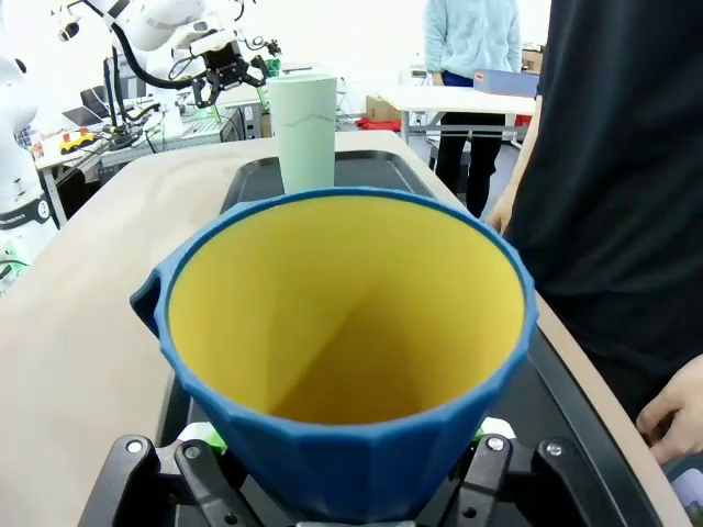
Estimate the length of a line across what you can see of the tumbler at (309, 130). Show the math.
Physical span: about 7.7 cm
Edges: (273, 135), (335, 128)
Span in pixels = sqrt((335 - 273)^2 + (135 - 128)^2) = 62 px
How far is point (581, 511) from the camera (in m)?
0.065
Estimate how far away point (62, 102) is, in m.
2.862
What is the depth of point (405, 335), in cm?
13.0
